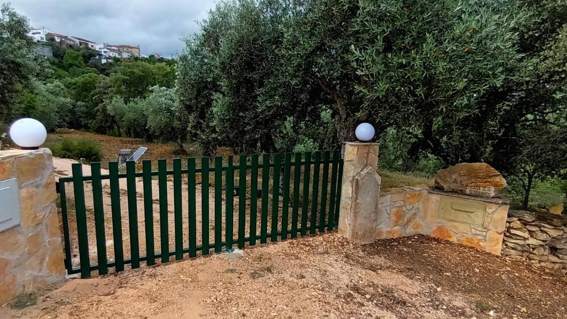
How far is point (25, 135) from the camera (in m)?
2.479
